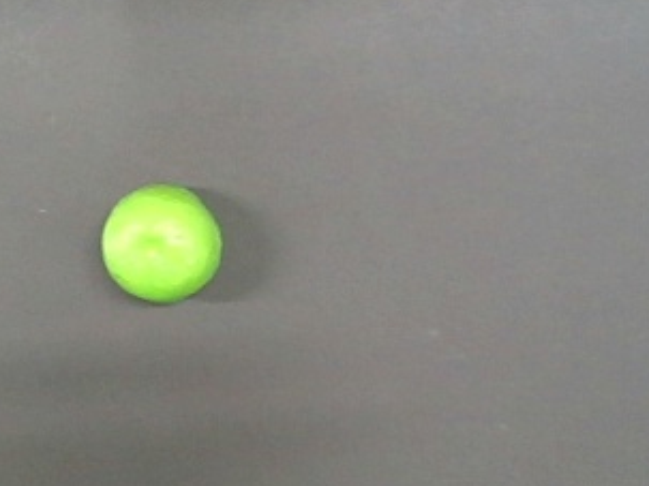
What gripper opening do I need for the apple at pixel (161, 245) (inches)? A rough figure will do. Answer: Approximately 3 in.
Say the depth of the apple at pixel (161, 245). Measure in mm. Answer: It's roughly 523 mm from the lens.
